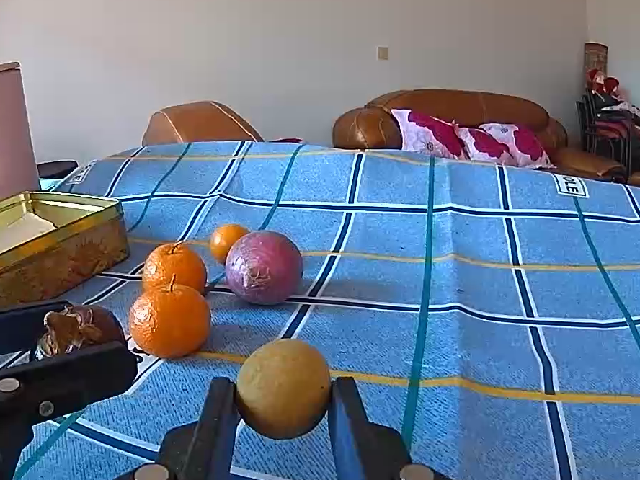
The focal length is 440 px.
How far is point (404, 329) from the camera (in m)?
0.259
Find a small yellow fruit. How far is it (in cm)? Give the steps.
Position in the image: (282, 388)
Edges: (283, 339), (283, 439)
Size in pixels = 439 - 339 = 100 px
Actual size ≈ 2.7 cm
Depth = focal length × actual size / size in pixels = 440 × 2.7 / 100 = 11.9 cm
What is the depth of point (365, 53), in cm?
265.6
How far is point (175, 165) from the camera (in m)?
0.534
